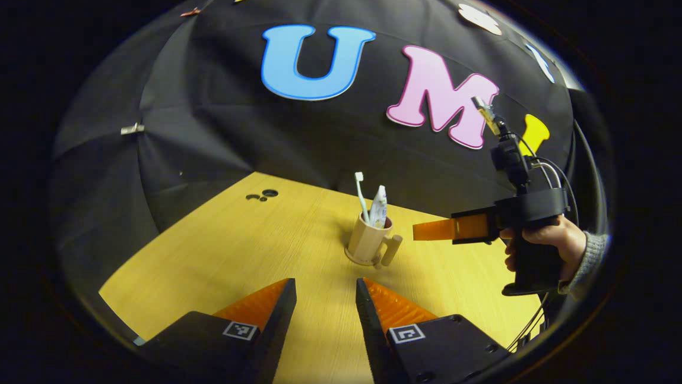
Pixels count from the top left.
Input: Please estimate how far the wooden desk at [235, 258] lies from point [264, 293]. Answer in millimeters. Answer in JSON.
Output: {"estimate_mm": 265}
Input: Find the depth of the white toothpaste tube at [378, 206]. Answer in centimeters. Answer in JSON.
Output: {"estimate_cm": 37.5}
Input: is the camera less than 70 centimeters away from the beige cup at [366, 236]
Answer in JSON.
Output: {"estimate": true}
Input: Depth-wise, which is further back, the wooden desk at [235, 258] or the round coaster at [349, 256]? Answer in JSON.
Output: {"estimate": "round coaster"}
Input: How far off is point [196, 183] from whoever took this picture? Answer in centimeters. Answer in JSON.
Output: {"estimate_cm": 58.6}
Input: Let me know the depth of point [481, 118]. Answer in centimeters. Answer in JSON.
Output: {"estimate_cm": 45.0}
